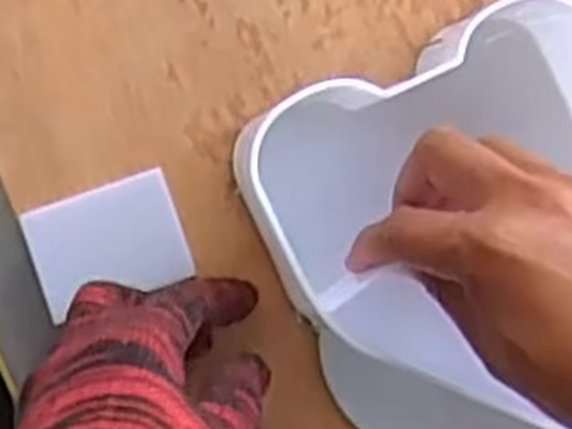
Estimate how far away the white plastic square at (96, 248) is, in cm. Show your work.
Edge pixels: (34, 270), (180, 219)
Real size: about 6.7 cm
Size in pixels = sqrt((180 - 34)^2 + (270 - 219)^2) = 155 px
Focal length: about 1090 px
Distance from the camera = focal length * real size / size in pixels = 1090 * 6.7 / 155 = 47.1 cm
